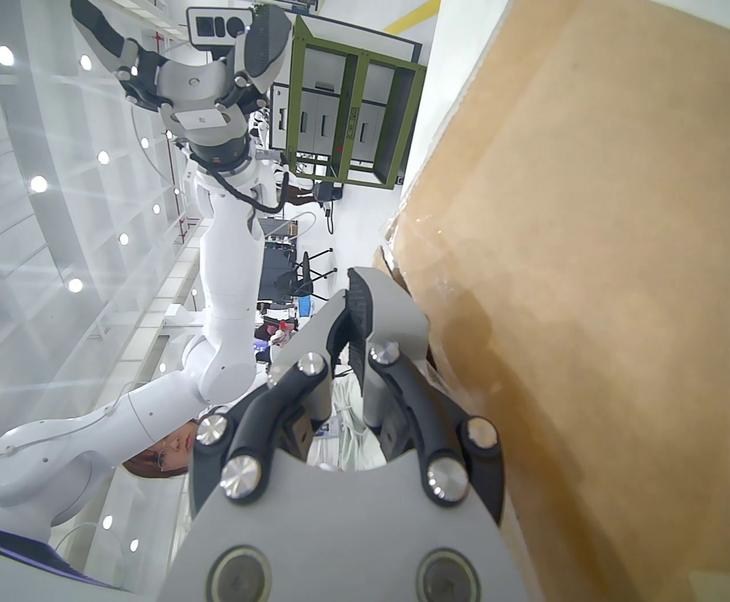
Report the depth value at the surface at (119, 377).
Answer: Roughly 4.323 m.
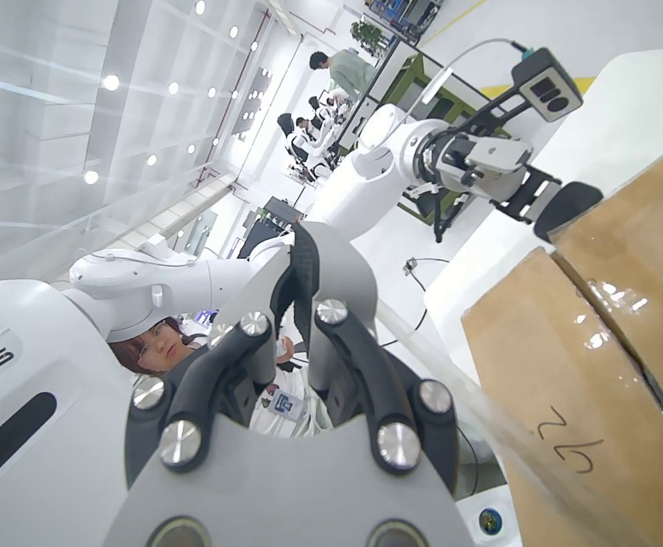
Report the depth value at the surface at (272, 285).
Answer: Roughly 0.100 m.
